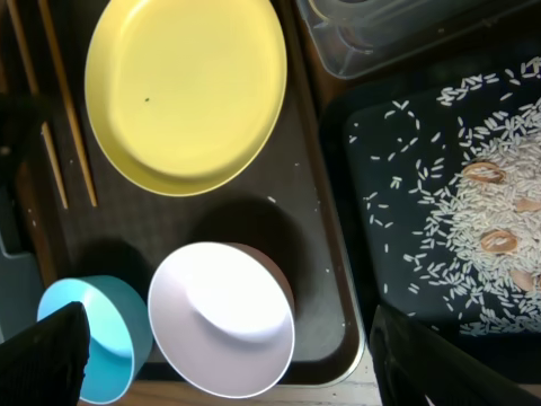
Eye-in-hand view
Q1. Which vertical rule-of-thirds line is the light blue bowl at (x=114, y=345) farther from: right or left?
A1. right

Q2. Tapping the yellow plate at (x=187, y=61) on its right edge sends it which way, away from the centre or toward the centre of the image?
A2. away from the centre

